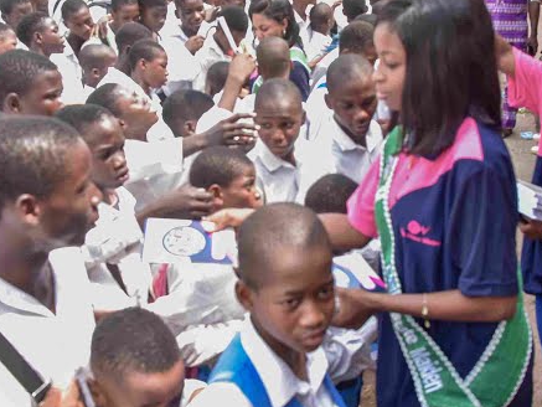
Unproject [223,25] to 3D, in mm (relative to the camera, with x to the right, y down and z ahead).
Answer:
(-318, -1202, 5055)

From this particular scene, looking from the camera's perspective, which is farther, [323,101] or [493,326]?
[323,101]

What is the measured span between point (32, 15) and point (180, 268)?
10.1 ft

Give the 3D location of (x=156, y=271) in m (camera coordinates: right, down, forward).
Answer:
(-0.39, 0.23, 2.56)

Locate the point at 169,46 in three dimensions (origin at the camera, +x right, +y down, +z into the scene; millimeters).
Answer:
(-733, -1130, 5393)

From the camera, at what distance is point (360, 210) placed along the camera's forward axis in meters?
2.00

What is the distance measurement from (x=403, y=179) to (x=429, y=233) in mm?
151

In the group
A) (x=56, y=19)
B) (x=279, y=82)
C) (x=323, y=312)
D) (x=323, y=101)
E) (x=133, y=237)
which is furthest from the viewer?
(x=56, y=19)

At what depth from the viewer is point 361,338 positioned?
236 centimetres

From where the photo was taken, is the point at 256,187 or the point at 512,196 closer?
the point at 512,196

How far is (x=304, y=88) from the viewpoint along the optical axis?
4.53 metres

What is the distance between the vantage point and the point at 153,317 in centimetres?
167

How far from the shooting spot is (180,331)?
2303 millimetres

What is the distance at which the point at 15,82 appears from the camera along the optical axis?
2994 mm

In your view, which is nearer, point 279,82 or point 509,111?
point 279,82

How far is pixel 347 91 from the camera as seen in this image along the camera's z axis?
3202mm

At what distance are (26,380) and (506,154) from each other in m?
1.13

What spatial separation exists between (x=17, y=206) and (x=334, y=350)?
40.9 inches

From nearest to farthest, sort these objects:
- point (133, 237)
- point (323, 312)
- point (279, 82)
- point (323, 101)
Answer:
point (323, 312)
point (133, 237)
point (279, 82)
point (323, 101)

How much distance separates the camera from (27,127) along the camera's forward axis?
1.73m

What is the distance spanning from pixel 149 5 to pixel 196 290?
3849 mm

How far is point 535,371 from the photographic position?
3.51m

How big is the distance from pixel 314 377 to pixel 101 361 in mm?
495
